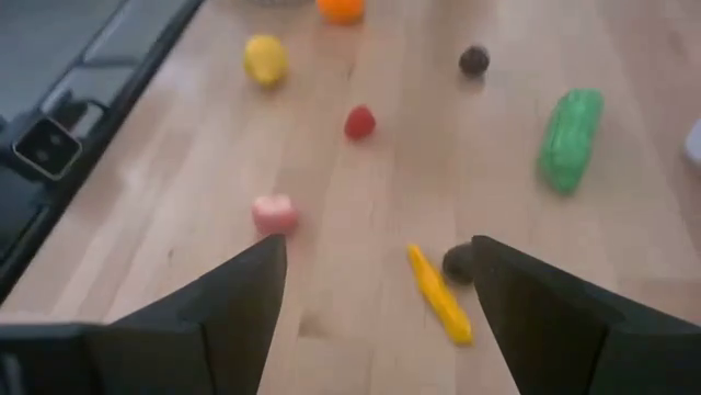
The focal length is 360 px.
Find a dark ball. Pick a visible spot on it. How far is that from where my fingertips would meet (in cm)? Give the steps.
Where the fingertips would meet: pixel (383, 256), depth ≈ 10.9 cm
Dark ball: pixel (458, 261), depth ≈ 21.2 cm
Forward = object depth - fingertip depth = 21.2 - 10.9 = 10.3 cm
Right of the fingertips ≈ 5.5 cm
Down from the fingertips ≈ 2.1 cm
Straight-line distance = √(forward² + right² + down²) = √(10.3² + 5.5² + 2.1²) = 11.9 cm
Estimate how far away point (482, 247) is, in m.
0.103
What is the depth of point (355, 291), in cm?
23.0
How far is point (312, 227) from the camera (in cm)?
26.0
